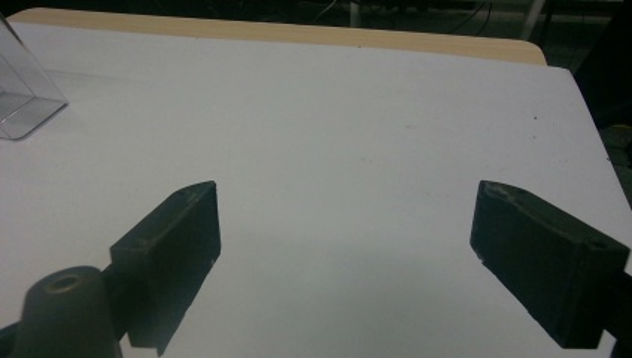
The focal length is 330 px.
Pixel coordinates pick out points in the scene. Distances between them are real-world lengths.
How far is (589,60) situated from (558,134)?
3.397 ft

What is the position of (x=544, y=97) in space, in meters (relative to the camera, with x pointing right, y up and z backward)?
(0.194, 0.068, -0.272)

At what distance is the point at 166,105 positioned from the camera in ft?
0.988

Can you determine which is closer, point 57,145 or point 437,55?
point 57,145

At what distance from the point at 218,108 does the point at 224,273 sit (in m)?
0.162

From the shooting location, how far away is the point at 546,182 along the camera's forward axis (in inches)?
8.44

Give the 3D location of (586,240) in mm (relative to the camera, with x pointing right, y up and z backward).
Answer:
(55, -13, -65)

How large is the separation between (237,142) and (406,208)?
0.140 m

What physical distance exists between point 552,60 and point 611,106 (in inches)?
23.27

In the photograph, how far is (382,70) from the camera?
12.33 inches

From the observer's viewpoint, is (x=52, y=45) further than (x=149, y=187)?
Yes

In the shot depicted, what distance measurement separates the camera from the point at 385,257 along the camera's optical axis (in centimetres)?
18.7

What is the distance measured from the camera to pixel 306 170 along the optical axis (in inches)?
9.25

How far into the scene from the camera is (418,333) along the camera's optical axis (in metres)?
0.159

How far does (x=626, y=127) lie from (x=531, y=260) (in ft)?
5.047

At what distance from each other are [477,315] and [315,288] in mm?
84

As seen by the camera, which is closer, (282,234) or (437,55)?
(282,234)

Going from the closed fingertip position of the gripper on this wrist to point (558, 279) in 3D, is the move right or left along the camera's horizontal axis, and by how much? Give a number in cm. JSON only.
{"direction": "right", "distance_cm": 4.4}

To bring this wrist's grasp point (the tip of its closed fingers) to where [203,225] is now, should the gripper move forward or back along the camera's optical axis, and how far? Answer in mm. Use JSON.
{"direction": "back", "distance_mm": 28}

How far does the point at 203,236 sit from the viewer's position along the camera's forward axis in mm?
85

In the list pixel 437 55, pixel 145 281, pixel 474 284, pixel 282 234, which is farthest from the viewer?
pixel 437 55

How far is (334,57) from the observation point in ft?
1.103

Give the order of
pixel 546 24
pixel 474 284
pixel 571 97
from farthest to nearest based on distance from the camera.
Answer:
1. pixel 546 24
2. pixel 571 97
3. pixel 474 284

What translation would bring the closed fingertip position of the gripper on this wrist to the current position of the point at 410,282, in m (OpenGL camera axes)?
(0.043, -0.050, -0.063)

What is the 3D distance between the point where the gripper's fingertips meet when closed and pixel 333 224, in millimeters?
94

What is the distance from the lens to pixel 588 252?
6.3 cm

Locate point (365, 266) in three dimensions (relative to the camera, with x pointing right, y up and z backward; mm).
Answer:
(29, -50, -184)
